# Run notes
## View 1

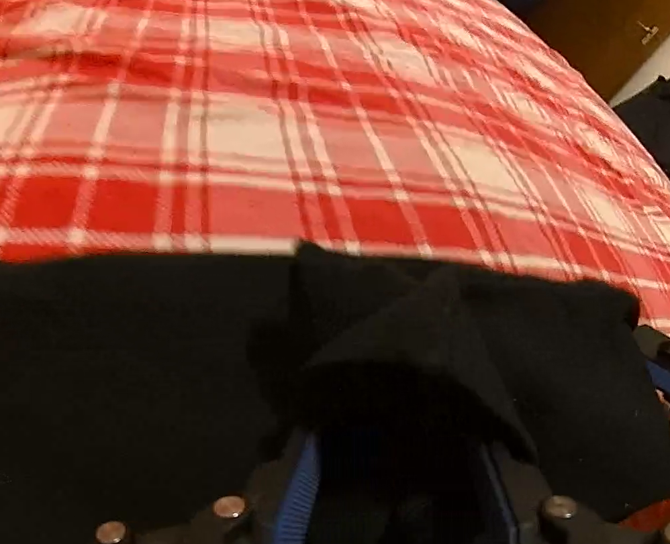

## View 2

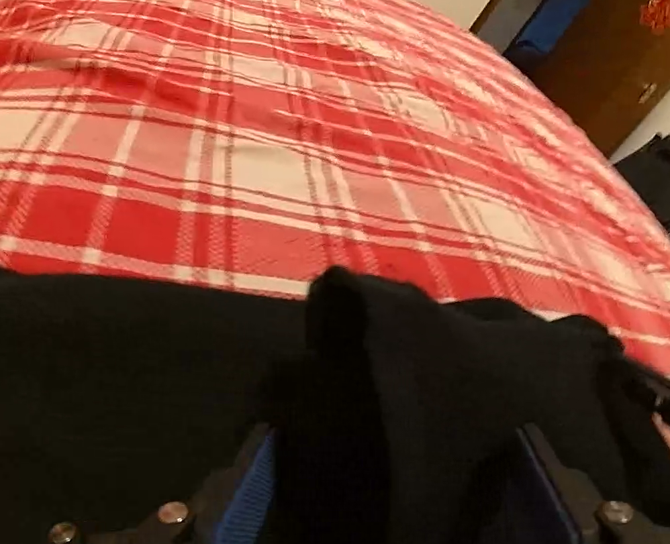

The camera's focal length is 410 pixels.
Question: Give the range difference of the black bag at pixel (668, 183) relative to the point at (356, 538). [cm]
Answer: 155.8 cm.

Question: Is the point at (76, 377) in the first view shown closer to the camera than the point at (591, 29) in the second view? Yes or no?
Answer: Yes.

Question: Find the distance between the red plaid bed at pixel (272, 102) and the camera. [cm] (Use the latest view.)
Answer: 28.6 cm.

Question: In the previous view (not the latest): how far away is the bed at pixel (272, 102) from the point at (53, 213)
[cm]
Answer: 15.5 cm.

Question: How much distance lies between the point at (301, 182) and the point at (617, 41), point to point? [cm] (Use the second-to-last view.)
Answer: 276.0 cm.

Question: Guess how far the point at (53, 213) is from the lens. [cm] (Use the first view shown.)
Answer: 15.2 cm.

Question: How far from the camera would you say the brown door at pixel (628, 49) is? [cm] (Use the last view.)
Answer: 188.8 cm.

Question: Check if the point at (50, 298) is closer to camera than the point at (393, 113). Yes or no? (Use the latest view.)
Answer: Yes.

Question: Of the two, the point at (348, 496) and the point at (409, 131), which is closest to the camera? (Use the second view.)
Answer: The point at (348, 496).

